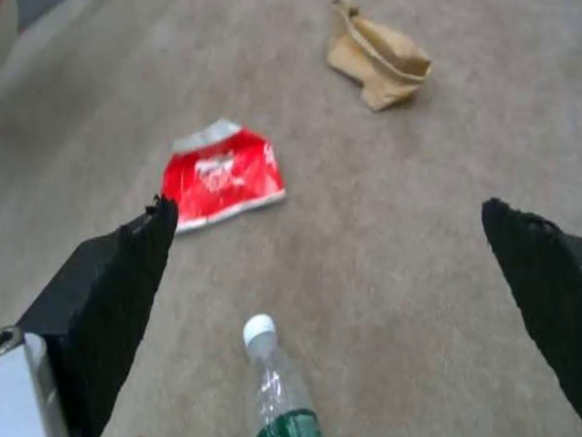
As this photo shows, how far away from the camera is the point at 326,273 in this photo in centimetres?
42.6

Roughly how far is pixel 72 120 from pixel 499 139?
65.7 cm

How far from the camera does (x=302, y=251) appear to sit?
0.445m

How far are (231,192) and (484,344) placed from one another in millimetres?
310

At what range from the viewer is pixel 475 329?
0.372m

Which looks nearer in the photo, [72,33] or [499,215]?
[499,215]

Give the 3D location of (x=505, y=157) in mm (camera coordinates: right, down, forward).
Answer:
(277, -59, 473)

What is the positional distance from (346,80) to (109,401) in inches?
21.80

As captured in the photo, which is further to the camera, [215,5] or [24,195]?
[215,5]

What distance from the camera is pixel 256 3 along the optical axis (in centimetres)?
73.9

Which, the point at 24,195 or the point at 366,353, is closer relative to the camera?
the point at 366,353

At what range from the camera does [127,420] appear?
0.376 m

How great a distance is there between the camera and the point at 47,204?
0.539 metres

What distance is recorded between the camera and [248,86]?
2.008ft

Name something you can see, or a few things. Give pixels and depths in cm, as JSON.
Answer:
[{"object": "tan paper bag", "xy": [377, 53], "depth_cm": 53.9}, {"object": "red packet", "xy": [223, 175], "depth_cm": 47.6}, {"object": "green label", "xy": [289, 435], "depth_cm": 29.1}]

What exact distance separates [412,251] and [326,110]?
21.9cm

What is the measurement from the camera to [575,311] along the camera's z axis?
84 mm

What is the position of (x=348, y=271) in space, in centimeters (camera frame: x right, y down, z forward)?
(6.6, 4.5, 42.4)
